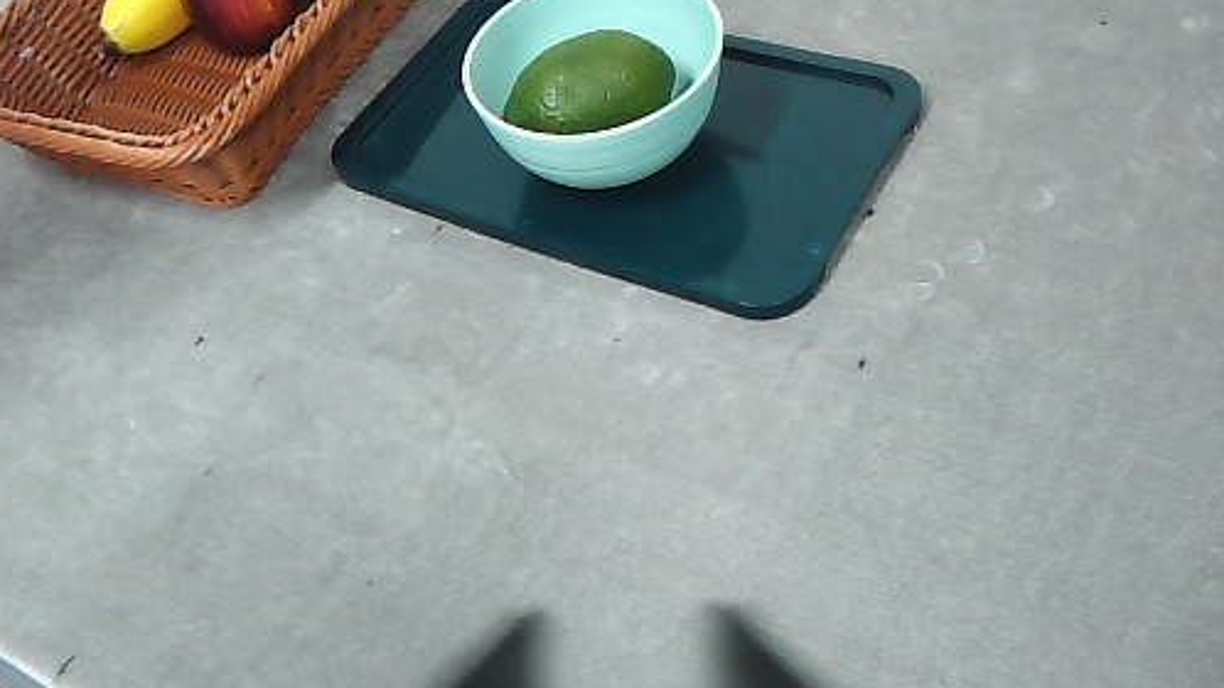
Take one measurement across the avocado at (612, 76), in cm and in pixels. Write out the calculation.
Actual size: about 7.9 cm
Opposite edges: (504, 104), (671, 62)
Apparent size = sqrt((671 - 504)^2 + (104 - 62)^2) = 172 px
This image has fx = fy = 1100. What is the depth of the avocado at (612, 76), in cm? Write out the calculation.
Distance from the camera = focal length * actual size / apparent size = 1100 * 7.9 / 172 = 50.5 cm
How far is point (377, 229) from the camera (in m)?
0.54
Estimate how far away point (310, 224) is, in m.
0.55
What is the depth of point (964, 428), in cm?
42.3
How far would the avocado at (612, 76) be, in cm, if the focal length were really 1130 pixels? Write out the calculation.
Distance from the camera = focal length * actual size / apparent size = 1130 * 7.9 / 172 = 51.9 cm
